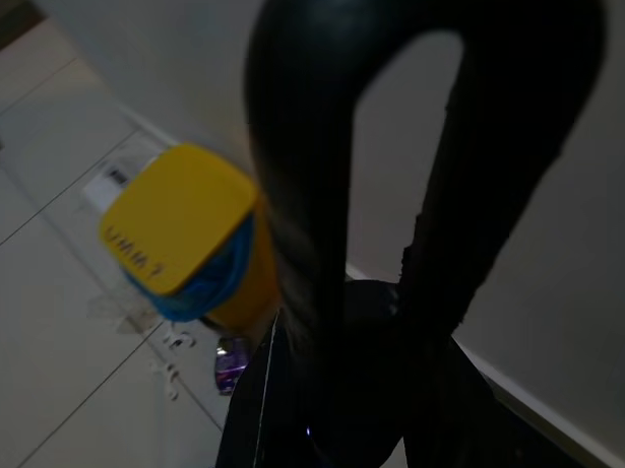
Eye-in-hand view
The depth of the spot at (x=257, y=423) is six centimetres.
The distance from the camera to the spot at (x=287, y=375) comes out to seven centimetres.
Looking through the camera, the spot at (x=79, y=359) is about eighty-six centimetres away.
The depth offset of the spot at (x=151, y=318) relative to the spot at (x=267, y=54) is eighty-two centimetres.
